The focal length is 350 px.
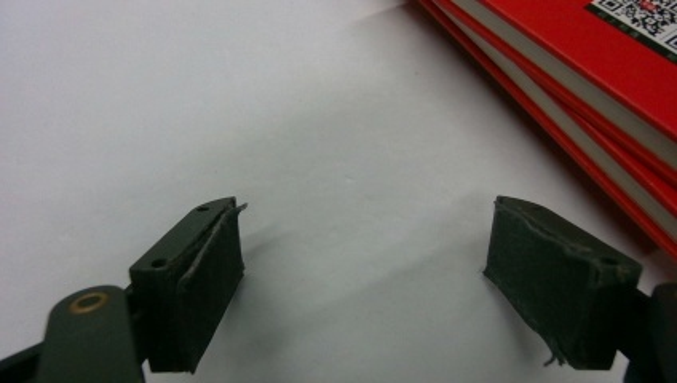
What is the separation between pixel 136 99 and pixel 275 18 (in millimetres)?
69

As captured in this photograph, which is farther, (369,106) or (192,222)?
(369,106)

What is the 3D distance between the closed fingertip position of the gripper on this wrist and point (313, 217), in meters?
0.02

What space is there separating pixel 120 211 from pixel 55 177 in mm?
30

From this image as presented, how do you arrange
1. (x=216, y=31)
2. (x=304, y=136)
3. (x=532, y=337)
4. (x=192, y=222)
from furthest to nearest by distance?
1. (x=216, y=31)
2. (x=304, y=136)
3. (x=532, y=337)
4. (x=192, y=222)

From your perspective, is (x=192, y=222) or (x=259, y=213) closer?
(x=192, y=222)

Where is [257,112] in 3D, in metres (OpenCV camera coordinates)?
(-0.031, -0.030, 0.133)

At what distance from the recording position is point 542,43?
0.320 ft

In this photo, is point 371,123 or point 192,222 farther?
point 371,123

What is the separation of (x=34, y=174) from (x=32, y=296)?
44mm

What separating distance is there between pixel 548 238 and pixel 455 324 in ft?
0.14

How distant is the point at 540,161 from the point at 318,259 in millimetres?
85

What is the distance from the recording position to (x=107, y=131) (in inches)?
5.11

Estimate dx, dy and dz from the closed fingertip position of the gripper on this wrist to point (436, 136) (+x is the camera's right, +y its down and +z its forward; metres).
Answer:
(0.026, -0.028, 0.014)

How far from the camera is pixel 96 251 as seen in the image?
0.11 metres

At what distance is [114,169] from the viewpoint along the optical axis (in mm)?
123

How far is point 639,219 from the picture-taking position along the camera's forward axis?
0.10m

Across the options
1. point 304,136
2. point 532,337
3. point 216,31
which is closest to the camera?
point 532,337

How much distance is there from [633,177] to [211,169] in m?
0.13

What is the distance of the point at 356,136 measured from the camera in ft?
0.42

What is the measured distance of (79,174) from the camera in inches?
4.80

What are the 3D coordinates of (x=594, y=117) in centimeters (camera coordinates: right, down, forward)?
(7.0, -2.0, 9.4)

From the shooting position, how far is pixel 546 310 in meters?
0.07

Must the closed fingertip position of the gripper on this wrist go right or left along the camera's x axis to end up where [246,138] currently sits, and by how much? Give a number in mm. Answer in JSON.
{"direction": "left", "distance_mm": 44}

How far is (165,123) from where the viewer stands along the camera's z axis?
0.430ft

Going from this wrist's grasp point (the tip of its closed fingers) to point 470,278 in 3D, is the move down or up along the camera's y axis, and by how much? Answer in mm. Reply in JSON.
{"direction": "down", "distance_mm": 19}

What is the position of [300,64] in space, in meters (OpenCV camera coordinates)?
(-0.016, -0.053, 0.143)
